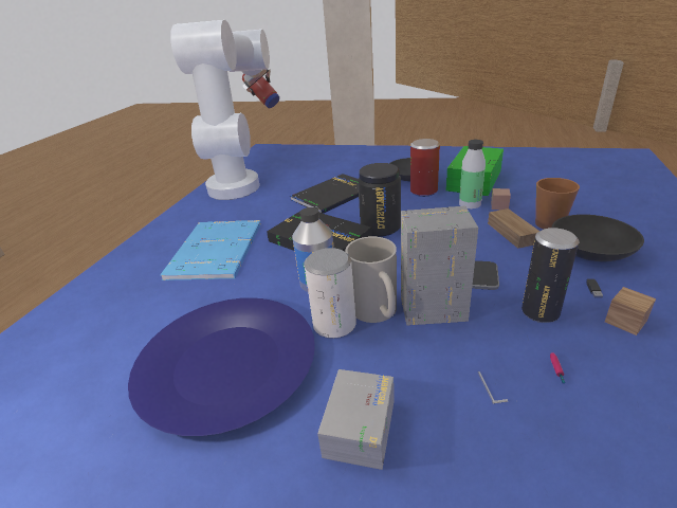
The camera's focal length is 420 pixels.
A straight line from the can located at [549, 274] to the block located at [513, 228] would be 24.9 cm long.
Depth-wise, the cup located at [552, 201] exceeds the can located at [549, 274] by 22.5 cm.
The segment joining point [186, 304] and the cup located at [552, 201] has a length of 69.4 cm.
The distance from point [227, 157] to point [264, 304] is 51.8 cm.
With point [551, 361] set to zero depth, the block located at [513, 228] sits at 25.1 cm.
Point [186, 304] has a depth from the camera of 72.8 cm.
Looking through the camera, point [293, 321] is about 64.4 cm away.
